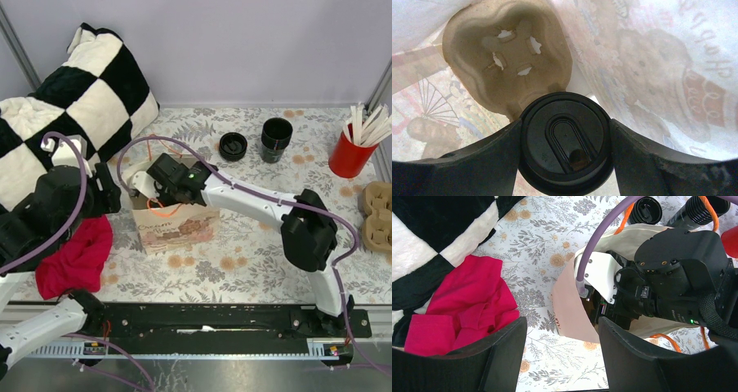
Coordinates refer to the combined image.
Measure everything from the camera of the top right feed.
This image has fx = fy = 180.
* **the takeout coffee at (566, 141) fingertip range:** 22 mm.
